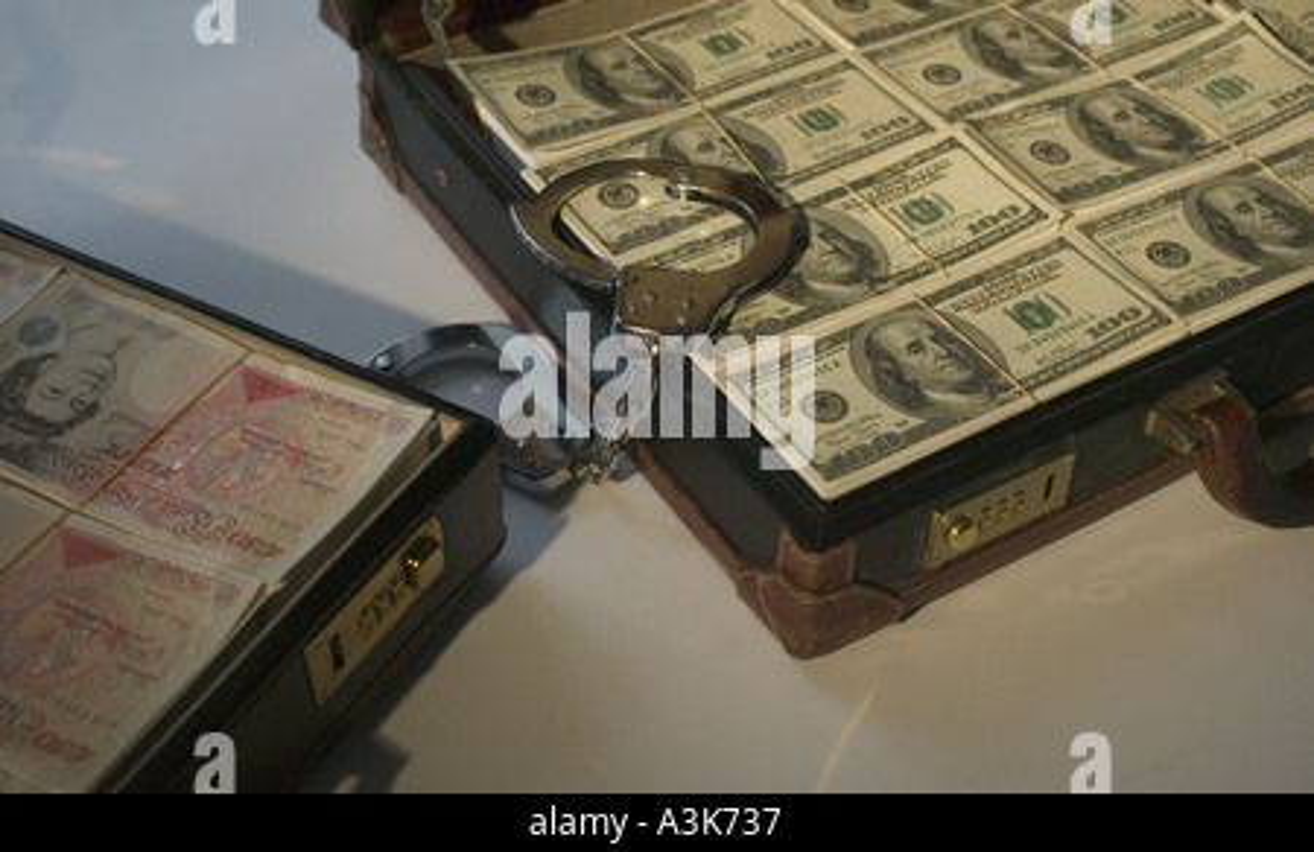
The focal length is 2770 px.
delta depth the spot at (509,147) vs the brass latch at pixel (375,611)? Tell me briefly.
Answer: The spot at (509,147) sits 15.7 centimetres further back.
how much farther is the spot at (594,80) compared to the spot at (220,698)
Tell me briefly.
Answer: 24.5 centimetres more distance.
How far does the one hundred dollar bill at pixel (880,234) lie from the point of view of this shot? Tell me briefly.
Answer: Its depth is about 101.3 centimetres.
What's the camera depth reading for the spot at (804,710)? Tell me briefly.
Answer: 93.0 centimetres.
